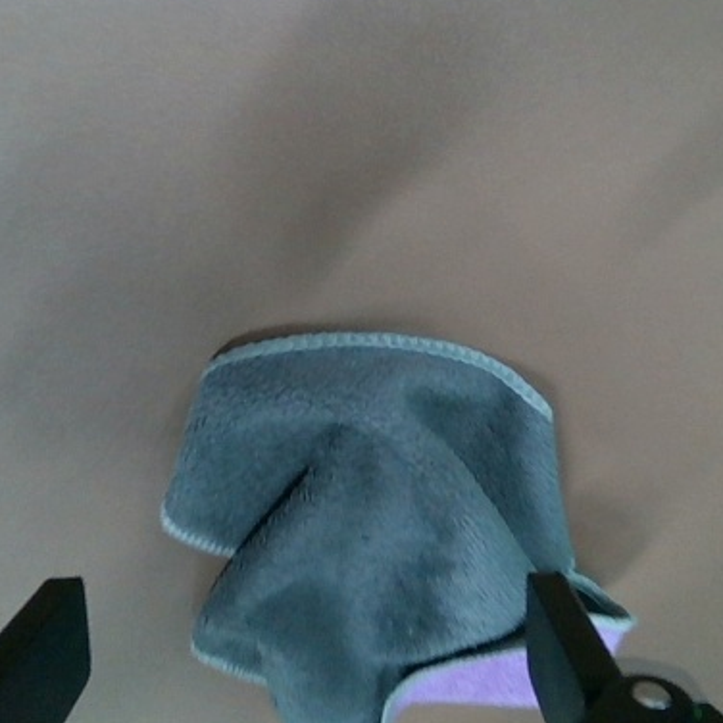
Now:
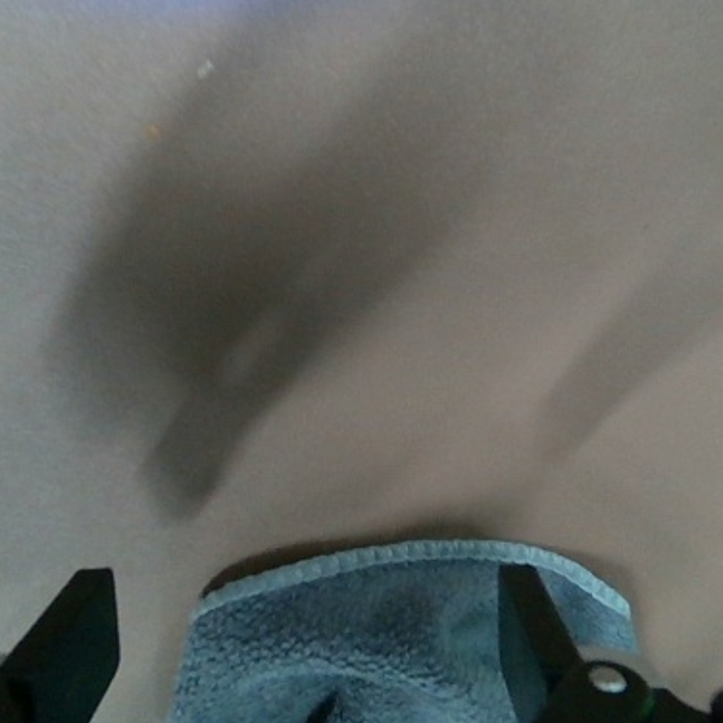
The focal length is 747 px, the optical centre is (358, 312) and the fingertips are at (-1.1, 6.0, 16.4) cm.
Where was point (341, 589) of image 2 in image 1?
[322, 357]
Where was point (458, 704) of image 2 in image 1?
[408, 448]
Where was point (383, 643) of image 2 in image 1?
[353, 392]
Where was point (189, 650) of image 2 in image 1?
[199, 397]
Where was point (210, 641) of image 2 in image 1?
[217, 387]
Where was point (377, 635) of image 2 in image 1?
[349, 387]
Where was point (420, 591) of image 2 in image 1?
[384, 364]
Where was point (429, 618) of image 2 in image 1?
[390, 380]
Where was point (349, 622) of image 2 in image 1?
[328, 376]
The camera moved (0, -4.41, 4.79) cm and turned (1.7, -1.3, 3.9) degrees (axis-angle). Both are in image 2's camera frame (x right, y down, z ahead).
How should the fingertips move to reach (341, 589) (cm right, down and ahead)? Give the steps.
Match in image 1: (322, 357)
Lens distortion: small
Without the rotation = (322, 357) rotated by (-1.7, 1.3, -3.9) degrees = (343, 381)
Disparity in y = 381 - 589 = -208 px
Pixels from centre = 381 - 312 = 69 px
Depth = (focal length · move down - pixels from centre · move ahead) / disparity = (747 · (-4.41) - 69 · 4.79) / (-208) = (-3294.27 - 330.51) / (-208) = -3624.78 / (-208) = 17.4 cm
Right of the camera = (x - centre x) · depth / focal length = (341 - 358) · 17.4 / 747 = -0.4 cm
Down from the camera = (y - centre y) · depth / focal length = (589 - 312) · 17.4 / 747 = 6.5 cm
From the fingertips = (right, down, depth) - fingertips = (-0.4, 6.5, 17.4) - (-1.1, 6.0, 16.4) = (0.7, 0.5, 1.0) cm
Between the fingers? maybe
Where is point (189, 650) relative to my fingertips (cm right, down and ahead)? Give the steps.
Match in image 1: (199, 397)
Lens distortion: small
Without the rotation = (199, 397) rotated by (-1.7, 1.3, -3.9) degrees = (223, 429)
Disparity in y = 429 - 650 = -221 px
Pixels from centre = 429 - 312 = 117 px
Depth = (focal length · move down - pixels from centre · move ahead) / disparity = (747 · (-4.41) - 117 · 4.79) / (-221) = (-3294.27 - 560.43) / (-221) = -3854.7 / (-221) = 17.4 cm
Right of the camera = (x - centre x) · depth / focal length = (189 - 358) · 17.4 / 747 = -3.9 cm
Down from the camera = (y - centre y) · depth / focal length = (650 - 312) · 17.4 / 747 = 7.9 cm
From the fingertips = (right, down, depth) - fingertips = (-3.9, 7.9, 17.4) - (-1.1, 6.0, 16.4) = (-2.8, 1.9, 1.0) cm
Between the fingers? no
